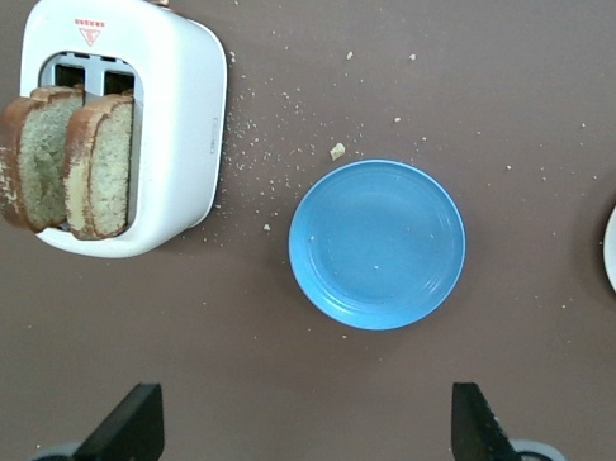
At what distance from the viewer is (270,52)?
53.5cm

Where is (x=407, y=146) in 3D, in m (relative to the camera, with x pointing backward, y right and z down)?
(-0.544, 0.112, -0.095)

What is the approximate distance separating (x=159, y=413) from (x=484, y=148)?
1.556ft

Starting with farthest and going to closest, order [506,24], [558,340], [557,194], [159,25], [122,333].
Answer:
[122,333] → [558,340] → [557,194] → [506,24] → [159,25]

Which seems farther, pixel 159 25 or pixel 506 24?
pixel 506 24

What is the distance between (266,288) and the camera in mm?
603

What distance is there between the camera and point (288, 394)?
25.00 inches

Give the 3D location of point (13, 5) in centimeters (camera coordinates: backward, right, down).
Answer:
(-55.5, -32.8, -25.1)

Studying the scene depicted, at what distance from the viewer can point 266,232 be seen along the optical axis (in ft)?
1.92

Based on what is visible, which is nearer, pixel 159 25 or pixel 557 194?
pixel 159 25

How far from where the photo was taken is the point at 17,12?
1.824 feet

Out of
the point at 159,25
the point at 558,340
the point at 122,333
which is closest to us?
the point at 159,25

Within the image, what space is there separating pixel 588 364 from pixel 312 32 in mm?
509

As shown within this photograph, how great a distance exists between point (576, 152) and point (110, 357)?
2.022ft

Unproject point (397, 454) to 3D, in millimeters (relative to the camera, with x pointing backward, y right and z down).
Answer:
(-638, 116, 288)

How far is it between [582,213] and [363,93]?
28.5 centimetres

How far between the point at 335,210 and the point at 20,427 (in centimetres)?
51.9

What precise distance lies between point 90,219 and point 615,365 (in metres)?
0.59

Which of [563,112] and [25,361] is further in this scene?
[25,361]

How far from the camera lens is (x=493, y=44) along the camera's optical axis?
0.51 metres

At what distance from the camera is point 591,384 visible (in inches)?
23.05

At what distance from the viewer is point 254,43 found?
535 millimetres

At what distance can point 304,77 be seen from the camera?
538mm
